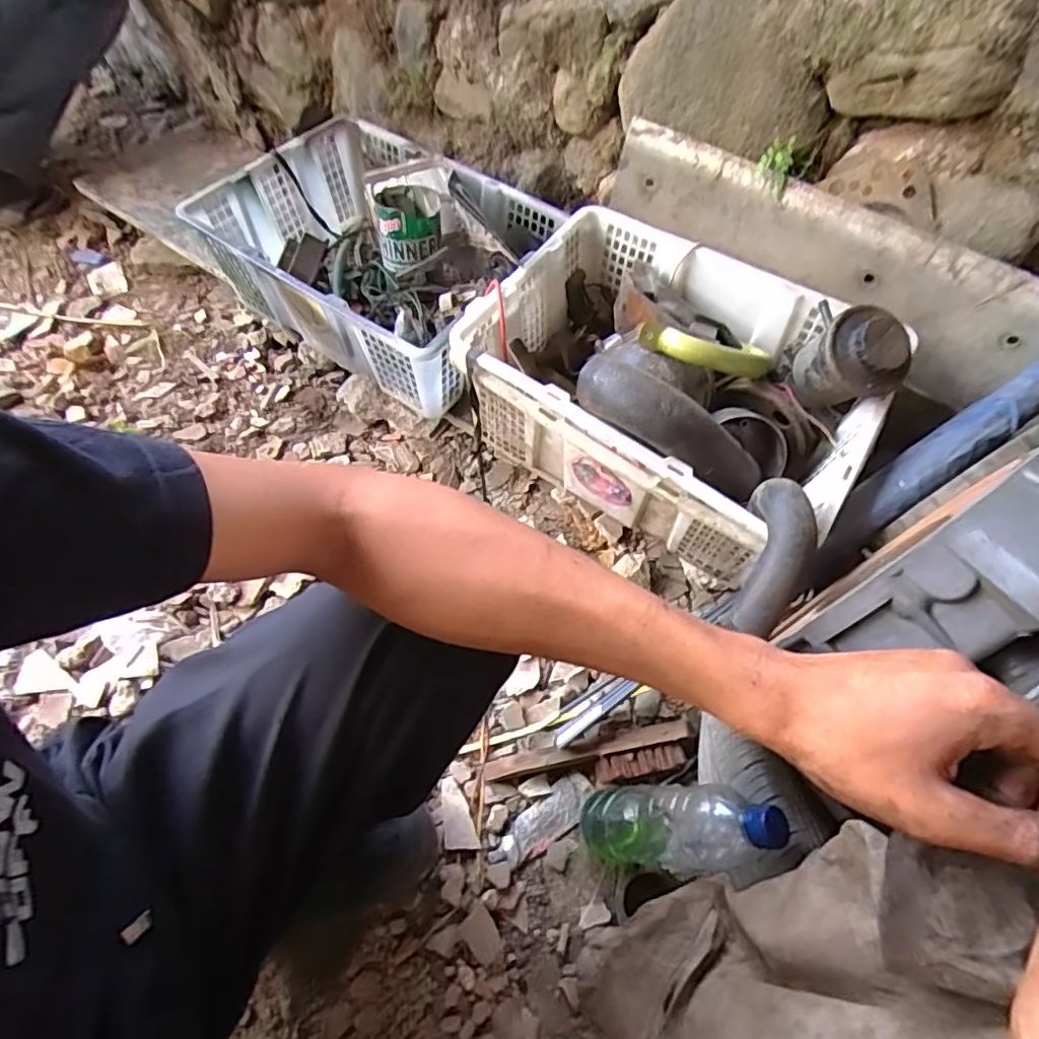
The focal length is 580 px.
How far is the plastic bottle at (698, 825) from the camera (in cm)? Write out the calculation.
Edge pixels: (581, 830), (790, 830)
Real size ≈ 19.7 cm
Size in the image = 790 − 581 = 209 px
Depth = focal length × real size / size in the image = 580 × 19.7 / 209 = 54.7 cm
